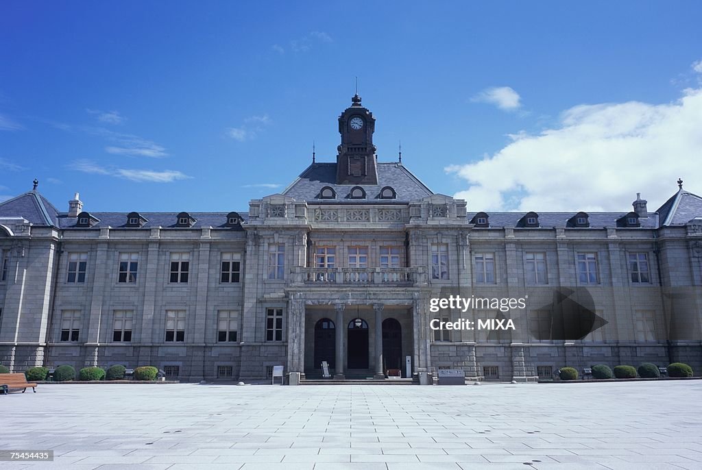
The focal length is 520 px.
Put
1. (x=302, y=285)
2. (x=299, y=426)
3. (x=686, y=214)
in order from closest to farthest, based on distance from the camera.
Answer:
(x=299, y=426) → (x=302, y=285) → (x=686, y=214)

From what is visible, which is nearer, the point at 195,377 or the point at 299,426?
the point at 299,426

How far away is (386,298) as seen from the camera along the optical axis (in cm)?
3822

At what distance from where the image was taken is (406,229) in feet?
140

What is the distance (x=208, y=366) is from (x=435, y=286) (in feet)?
64.3

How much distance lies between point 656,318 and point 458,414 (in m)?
33.0

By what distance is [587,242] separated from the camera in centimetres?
4441

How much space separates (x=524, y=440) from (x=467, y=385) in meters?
23.9

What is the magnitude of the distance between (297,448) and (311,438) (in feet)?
4.25

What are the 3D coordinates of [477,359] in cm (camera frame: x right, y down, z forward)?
(1004, 987, 4166)

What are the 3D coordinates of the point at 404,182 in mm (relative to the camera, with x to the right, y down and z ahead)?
(4909, -4846, 48500)

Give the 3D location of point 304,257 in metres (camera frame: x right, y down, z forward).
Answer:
(-3.73, 1.85, 42.31)

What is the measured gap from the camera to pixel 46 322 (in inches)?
1689

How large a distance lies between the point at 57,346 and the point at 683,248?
52.1 m

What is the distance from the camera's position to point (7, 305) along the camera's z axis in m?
42.1

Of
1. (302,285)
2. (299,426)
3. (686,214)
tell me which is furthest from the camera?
(686,214)

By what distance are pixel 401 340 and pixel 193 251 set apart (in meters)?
19.1

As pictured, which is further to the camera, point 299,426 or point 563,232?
point 563,232

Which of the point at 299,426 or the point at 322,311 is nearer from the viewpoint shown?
the point at 299,426

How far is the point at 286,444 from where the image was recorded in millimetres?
12156

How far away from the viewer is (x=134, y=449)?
456 inches

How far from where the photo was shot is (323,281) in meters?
38.9

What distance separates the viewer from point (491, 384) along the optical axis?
3628cm
